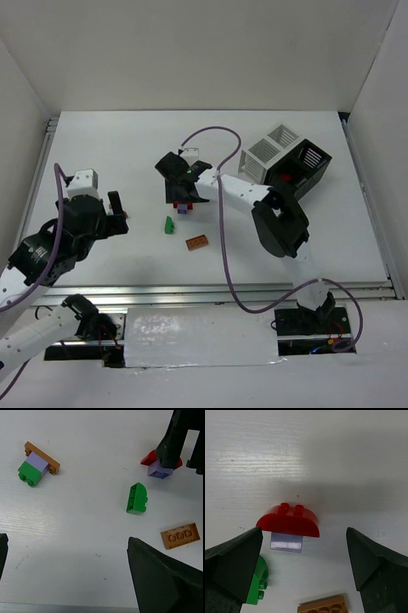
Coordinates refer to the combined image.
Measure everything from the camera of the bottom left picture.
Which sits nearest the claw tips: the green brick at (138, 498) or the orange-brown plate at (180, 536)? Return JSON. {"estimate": "green brick"}
